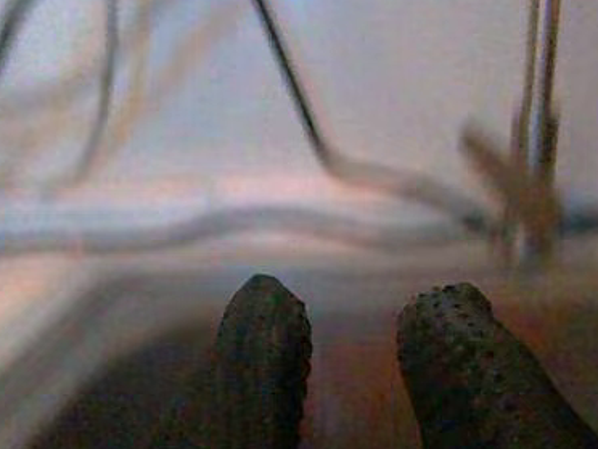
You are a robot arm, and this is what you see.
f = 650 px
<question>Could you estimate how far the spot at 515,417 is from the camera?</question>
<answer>6.6 cm</answer>
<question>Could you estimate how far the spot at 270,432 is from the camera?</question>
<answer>6.6 cm</answer>
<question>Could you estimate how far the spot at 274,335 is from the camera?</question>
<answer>8.4 cm</answer>
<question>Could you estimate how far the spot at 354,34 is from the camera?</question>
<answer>42.0 cm</answer>
